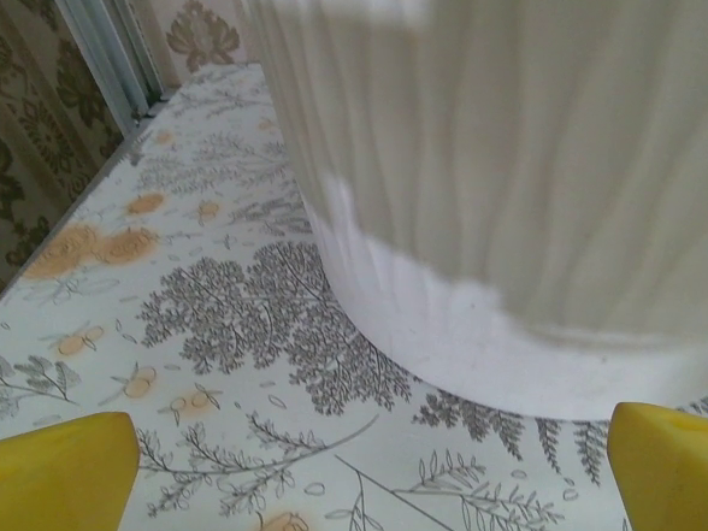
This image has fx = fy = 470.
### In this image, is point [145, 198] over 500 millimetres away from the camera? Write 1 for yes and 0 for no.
0

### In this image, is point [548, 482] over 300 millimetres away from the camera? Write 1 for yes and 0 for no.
0

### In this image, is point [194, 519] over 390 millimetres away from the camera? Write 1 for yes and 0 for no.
0

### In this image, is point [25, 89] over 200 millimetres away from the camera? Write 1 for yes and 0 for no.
1

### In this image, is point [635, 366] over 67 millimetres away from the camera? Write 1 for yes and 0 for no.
1

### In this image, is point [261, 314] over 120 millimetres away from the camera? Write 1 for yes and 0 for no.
1

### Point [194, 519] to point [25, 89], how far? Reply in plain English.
That's roughly 344 millimetres.

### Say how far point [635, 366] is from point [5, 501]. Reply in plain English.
155 millimetres or so.

